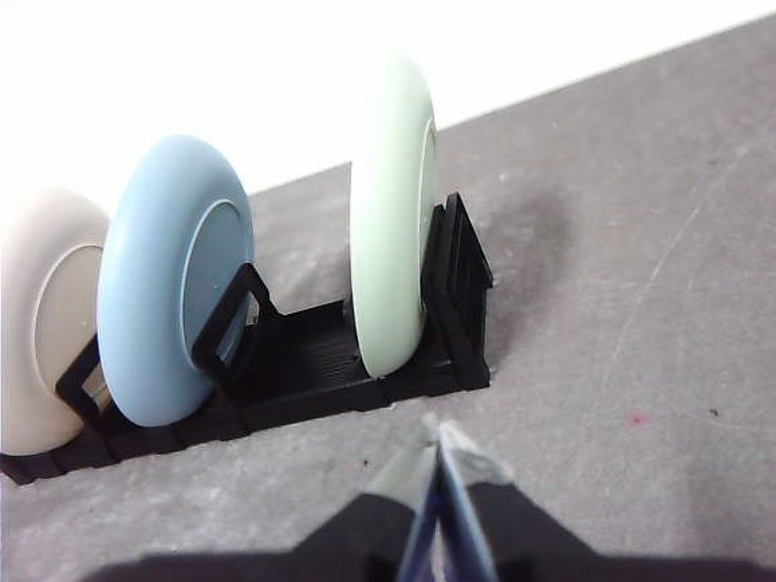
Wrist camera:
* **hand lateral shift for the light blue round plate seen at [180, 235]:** 150 mm to the left
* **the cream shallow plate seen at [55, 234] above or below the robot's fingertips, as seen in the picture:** Above
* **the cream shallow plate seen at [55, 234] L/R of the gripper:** Left
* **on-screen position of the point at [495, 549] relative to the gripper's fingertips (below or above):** Below
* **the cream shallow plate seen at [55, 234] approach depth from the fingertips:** 293 mm
